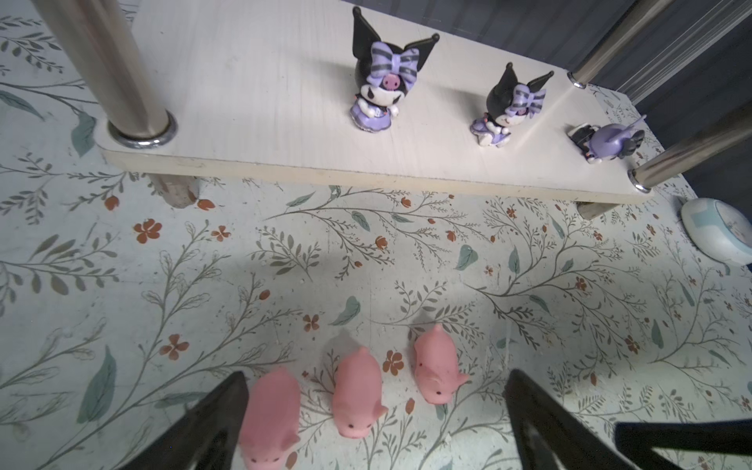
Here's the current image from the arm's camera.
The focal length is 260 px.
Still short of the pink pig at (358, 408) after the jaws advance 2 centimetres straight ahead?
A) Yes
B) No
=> A) Yes
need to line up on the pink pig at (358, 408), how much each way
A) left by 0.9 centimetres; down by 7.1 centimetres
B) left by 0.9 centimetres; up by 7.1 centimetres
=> A) left by 0.9 centimetres; down by 7.1 centimetres
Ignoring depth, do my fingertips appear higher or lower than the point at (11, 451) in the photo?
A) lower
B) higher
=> B) higher
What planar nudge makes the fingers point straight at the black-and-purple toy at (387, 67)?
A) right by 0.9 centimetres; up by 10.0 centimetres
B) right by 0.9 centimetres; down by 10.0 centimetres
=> A) right by 0.9 centimetres; up by 10.0 centimetres
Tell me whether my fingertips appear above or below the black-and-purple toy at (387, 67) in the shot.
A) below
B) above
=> A) below
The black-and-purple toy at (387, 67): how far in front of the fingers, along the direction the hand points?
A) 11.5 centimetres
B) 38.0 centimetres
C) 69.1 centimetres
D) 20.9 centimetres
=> A) 11.5 centimetres
